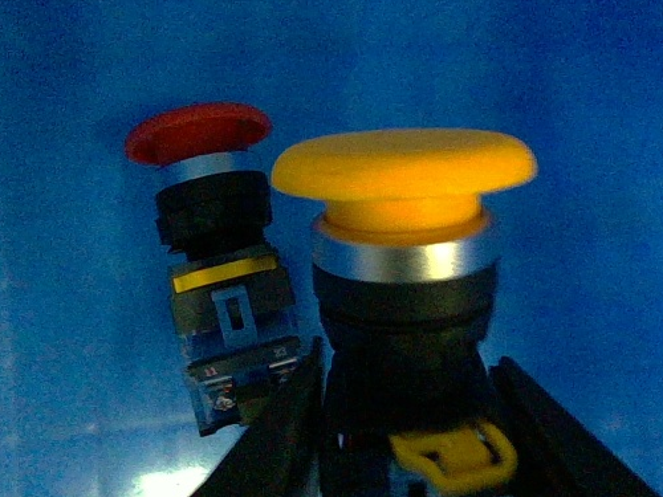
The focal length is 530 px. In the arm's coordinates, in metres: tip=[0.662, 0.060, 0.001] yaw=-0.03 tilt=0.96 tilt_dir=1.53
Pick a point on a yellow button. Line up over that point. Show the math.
Yellow button: pixel (403, 236)
Where the gripper would land: (405, 374)
Error right in the picture: about -0.003 m
Error up in the picture: about 0.014 m
Picture right, in the arm's axes = (cos(yaw), sin(yaw)) = (cos(-0.03), sin(-0.03)) = (1.000, -0.030)
Picture up, in the arm's axes = (-sin(yaw), cos(yaw)) = (0.030, 1.000)
Move = error right * picture right + error up * picture up = -0.003 * (1.000, -0.030) + 0.014 * (0.030, 1.000) = (-0.003, 0.014) m
New position = tip + move = (0.662, 0.060) + (-0.003, 0.014) = (0.659, 0.074) m
Length of the move = sqrt((-0.003)^2 + 0.014^2) = 0.014 m
Already lined up (within 0.02 m)? 0.014 < 0.02, so yes
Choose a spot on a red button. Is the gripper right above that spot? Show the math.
Red button: pixel (211, 215)
Where the gripper would land: (405, 374)
Error right in the picture: about -0.048 m
Error up in the picture: about 0.046 m
Picture right, in the arm's axes = (cos(yaw), sin(yaw)) = (cos(-0.03), sin(-0.03)) = (1.000, -0.030)
Picture up, in the arm's axes = (-sin(yaw), cos(yaw)) = (0.030, 1.000)
Move = error right * picture right + error up * picture up = -0.048 * (1.000, -0.030) + 0.046 * (0.030, 1.000) = (-0.047, 0.047) m
New position = tip + move = (0.662, 0.060) + (-0.047, 0.047) = (0.615, 0.107) m
Length of the move = sqrt((-0.047)^2 + 0.047^2) = 0.066 m
Lined up (within 0.02 m)? 0.066 >= 0.02, so no
